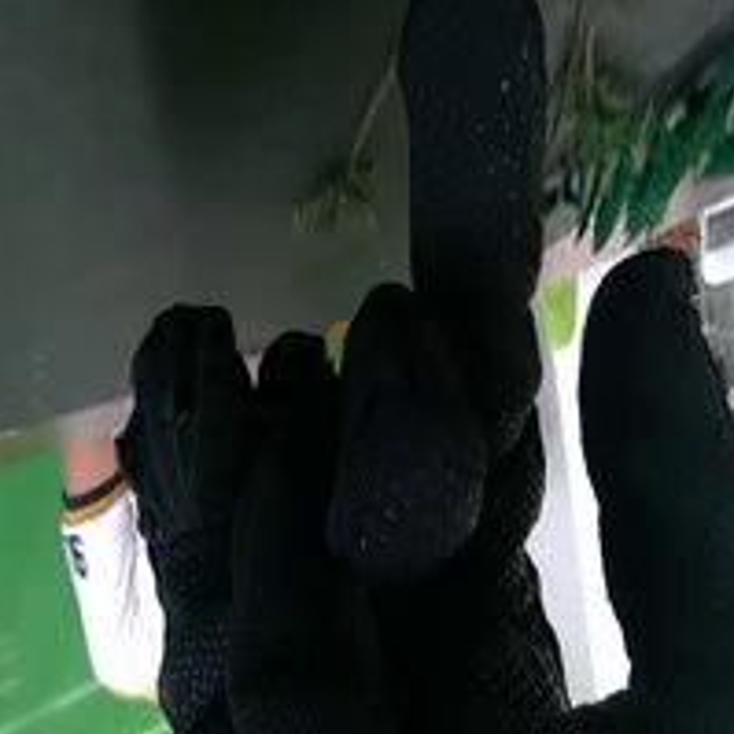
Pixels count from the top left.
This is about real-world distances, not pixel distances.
The estimated distance from the spot at pixel column 38, row 632 to the spot at pixel column 167, row 46 is 1.029 m.
Straight-line distance, the spot at pixel column 82, row 514 to the spot at pixel column 42, row 617: 0.288 m.
The range from the camera to the spot at pixel column 16, row 662 is 0.803 m.
